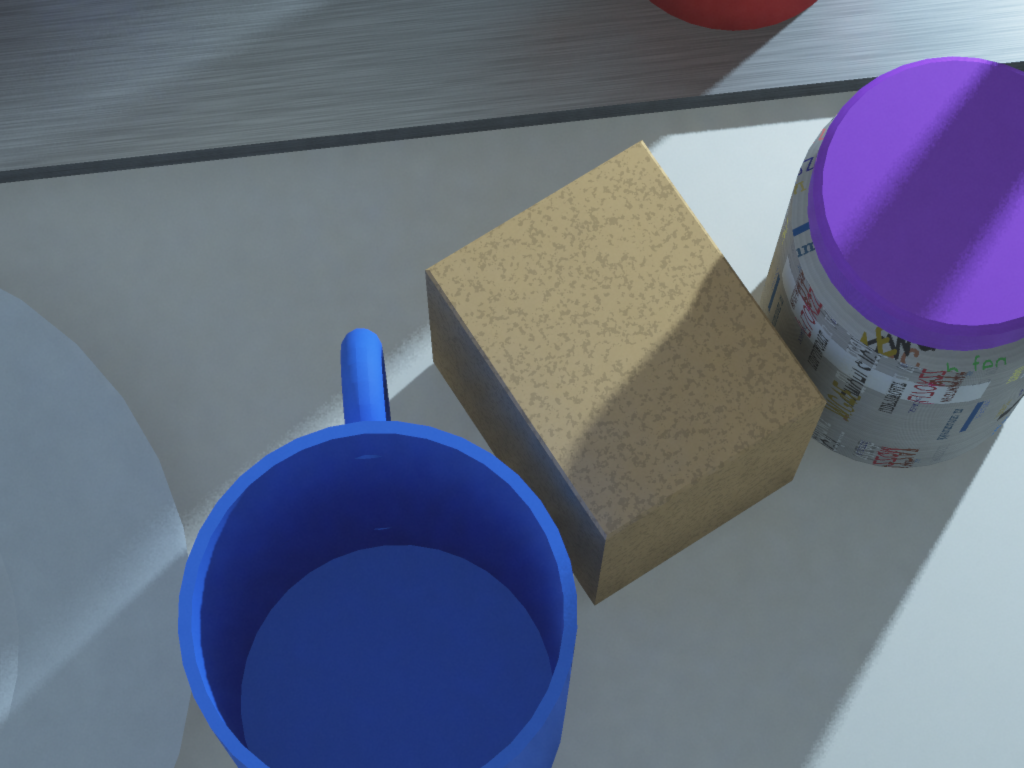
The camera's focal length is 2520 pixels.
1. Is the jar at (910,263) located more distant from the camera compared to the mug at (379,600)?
no
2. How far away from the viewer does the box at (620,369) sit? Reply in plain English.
Roughly 0.616 m.
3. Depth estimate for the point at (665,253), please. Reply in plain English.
0.625 m from the camera.
